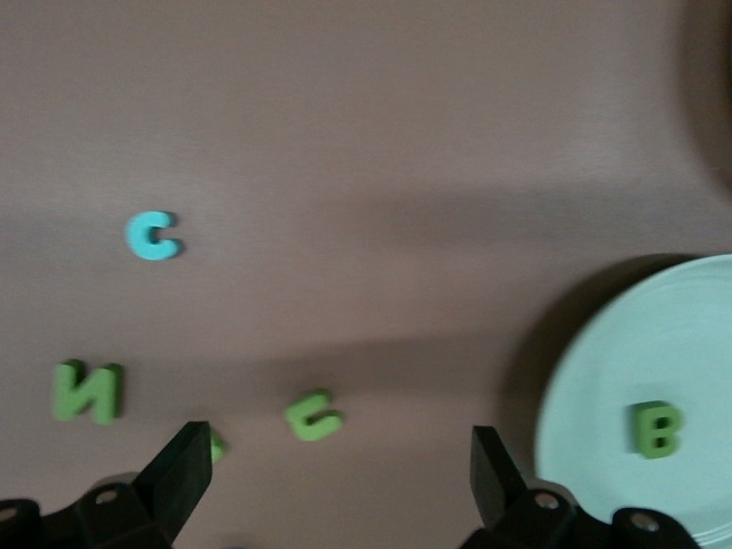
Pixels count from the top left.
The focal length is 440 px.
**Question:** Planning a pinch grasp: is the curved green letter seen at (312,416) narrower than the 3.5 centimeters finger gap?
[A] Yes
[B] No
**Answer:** A

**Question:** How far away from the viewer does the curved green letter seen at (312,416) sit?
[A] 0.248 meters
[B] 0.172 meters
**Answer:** A

